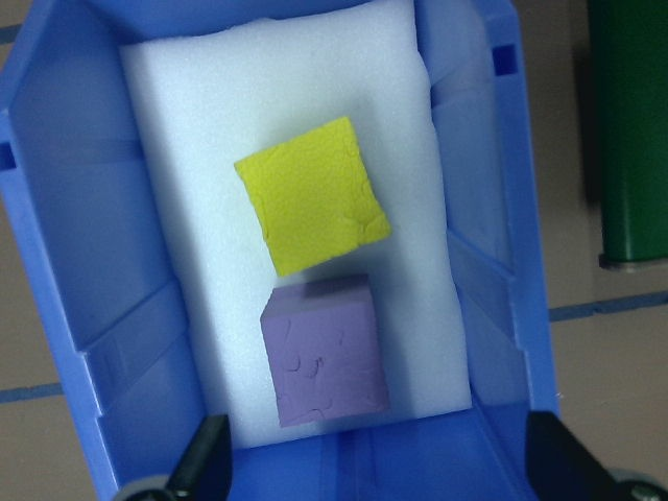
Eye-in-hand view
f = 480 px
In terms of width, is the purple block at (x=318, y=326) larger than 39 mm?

yes

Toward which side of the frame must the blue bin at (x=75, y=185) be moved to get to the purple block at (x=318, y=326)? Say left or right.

right

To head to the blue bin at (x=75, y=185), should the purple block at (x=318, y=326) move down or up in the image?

up

